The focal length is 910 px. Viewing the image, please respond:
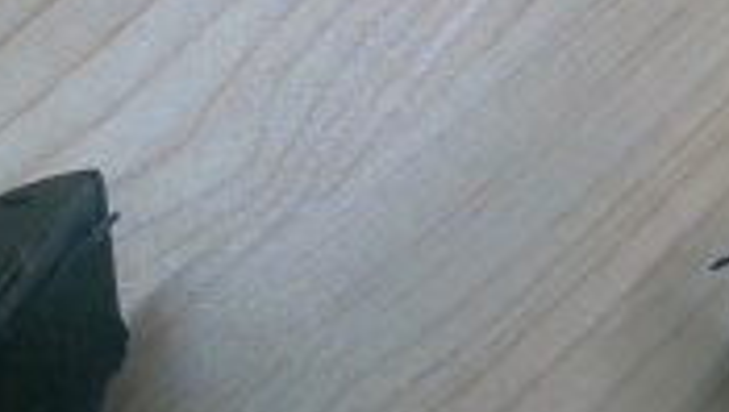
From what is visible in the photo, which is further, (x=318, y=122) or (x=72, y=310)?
(x=318, y=122)

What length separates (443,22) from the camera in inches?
5.02

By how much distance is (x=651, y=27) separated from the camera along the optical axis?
0.416ft

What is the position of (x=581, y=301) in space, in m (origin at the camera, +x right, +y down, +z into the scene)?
(0.026, 0.012, 0.108)

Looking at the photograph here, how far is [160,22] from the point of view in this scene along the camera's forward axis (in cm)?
12.8

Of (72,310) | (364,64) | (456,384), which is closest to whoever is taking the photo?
(72,310)

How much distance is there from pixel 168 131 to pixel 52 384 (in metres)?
0.048

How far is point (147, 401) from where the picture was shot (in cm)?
10.3

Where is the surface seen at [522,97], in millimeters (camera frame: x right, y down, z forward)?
(21, -14, 121)

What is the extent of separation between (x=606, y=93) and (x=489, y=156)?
0.019 m

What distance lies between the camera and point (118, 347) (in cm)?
10.4

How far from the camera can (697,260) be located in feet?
0.361

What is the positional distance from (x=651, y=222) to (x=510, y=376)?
2.7cm

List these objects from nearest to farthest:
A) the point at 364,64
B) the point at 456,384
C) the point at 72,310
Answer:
1. the point at 72,310
2. the point at 456,384
3. the point at 364,64

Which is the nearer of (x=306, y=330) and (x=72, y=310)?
(x=72, y=310)

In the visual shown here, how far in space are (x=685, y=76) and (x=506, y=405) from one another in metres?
0.053

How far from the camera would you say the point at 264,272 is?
110 mm

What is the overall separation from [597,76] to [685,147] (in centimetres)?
1.5

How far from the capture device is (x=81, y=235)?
87mm

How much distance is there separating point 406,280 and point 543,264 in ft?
0.056

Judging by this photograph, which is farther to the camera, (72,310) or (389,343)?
(389,343)

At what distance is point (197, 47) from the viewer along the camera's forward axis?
126mm

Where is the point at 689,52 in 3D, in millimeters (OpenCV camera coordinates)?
(45, -21, 125)
